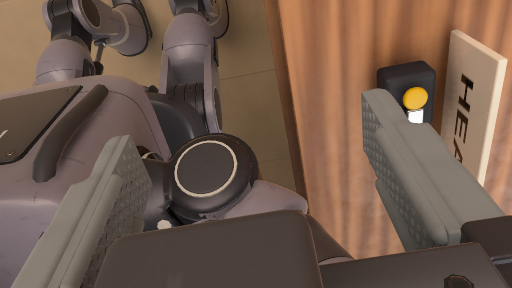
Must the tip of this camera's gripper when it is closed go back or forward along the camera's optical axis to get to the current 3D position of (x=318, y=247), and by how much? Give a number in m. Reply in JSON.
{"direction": "forward", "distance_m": 0.128}

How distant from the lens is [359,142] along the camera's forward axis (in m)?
0.687

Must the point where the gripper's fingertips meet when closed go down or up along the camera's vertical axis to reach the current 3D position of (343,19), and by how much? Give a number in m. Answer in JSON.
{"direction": "up", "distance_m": 0.188}

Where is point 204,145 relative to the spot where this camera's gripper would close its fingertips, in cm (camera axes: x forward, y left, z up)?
(18.3, 4.5, -0.3)

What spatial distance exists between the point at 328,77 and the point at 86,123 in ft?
1.298

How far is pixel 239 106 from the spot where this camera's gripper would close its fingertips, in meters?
1.443

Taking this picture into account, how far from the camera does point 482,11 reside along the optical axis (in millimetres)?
562

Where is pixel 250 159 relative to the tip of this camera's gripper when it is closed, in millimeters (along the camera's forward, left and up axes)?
(183, 2, -16)

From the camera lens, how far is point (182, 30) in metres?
0.786

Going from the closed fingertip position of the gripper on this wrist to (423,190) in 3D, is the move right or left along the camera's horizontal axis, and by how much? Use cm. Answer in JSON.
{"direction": "right", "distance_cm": 4.7}

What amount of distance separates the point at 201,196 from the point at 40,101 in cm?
22.1

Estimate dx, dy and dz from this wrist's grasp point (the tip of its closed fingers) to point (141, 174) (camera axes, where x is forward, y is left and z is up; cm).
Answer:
(0.0, 4.6, -1.4)

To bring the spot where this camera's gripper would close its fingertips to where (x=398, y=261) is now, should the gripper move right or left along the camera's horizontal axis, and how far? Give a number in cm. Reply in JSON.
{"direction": "right", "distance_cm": 2.9}

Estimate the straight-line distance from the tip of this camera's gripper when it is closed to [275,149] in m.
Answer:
1.563

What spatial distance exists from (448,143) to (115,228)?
2.123ft

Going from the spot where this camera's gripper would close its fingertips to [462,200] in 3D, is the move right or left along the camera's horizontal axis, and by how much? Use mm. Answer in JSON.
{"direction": "right", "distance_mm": 53}

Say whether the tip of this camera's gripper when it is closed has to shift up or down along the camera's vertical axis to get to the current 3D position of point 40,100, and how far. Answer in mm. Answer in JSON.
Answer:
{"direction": "up", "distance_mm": 46}

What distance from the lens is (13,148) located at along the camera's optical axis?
12.40 inches

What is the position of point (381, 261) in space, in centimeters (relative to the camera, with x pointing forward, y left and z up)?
(7.0, -2.4, -2.2)

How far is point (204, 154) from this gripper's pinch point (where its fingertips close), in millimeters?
182
